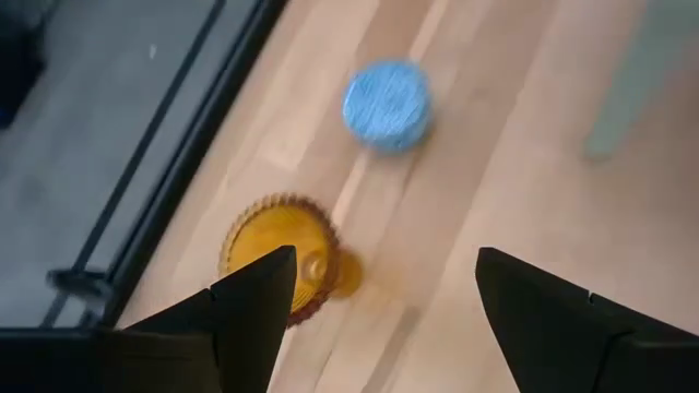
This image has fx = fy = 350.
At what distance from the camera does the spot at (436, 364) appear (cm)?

22.2 centimetres

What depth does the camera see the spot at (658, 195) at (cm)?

21.1 centimetres

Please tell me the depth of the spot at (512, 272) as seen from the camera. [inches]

3.4 inches

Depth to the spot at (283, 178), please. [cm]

29.5 centimetres

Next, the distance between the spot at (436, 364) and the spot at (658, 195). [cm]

16.9 centimetres

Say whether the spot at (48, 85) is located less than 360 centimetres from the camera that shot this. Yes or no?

yes

